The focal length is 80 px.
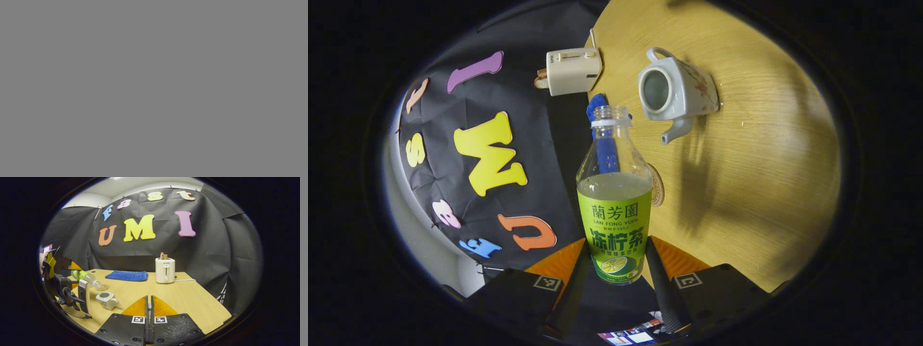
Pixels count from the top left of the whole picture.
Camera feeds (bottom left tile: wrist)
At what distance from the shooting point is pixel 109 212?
2.593ft

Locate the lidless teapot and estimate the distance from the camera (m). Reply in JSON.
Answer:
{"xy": [106, 299], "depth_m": 0.179}

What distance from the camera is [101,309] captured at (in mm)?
180

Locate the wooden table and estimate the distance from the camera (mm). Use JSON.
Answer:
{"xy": [187, 294], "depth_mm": 298}

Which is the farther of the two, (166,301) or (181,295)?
(181,295)

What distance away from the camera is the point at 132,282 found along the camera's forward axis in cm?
48.4

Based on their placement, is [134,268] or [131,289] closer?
[131,289]

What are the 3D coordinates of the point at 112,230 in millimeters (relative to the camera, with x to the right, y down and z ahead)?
(-506, -488, 784)

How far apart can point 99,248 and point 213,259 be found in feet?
4.427

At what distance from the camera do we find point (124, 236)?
0.741 m

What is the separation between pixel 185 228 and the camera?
527mm

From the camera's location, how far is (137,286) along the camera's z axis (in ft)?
1.378

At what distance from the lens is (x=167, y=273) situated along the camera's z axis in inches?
17.51

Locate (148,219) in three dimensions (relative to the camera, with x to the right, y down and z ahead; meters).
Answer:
(-0.029, -0.504, 0.643)

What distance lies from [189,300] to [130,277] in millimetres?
443

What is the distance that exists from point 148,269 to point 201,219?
0.776 metres

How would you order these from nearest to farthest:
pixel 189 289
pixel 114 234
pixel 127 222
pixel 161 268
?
pixel 189 289
pixel 161 268
pixel 127 222
pixel 114 234

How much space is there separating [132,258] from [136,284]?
0.369 metres

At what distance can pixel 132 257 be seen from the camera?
2.405 ft
